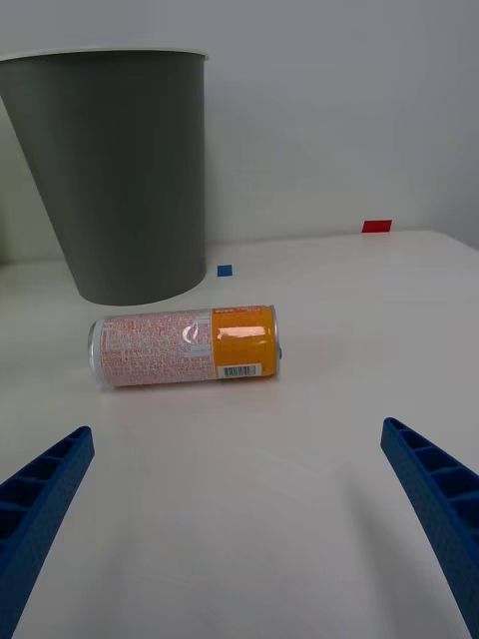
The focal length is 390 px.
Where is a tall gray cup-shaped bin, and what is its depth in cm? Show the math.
Position in the image: (120, 170)
Edges: (102, 51), (103, 304)
Size in pixels = √((103 - 102)² + (304 - 51)²) = 253 px
True size ≈ 23.3 cm
Depth = focal length · true size / size in pixels = 390 · 23.3 / 253 = 35.9 cm
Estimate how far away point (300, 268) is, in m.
0.493
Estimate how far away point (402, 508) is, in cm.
19.7
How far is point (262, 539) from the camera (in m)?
0.187
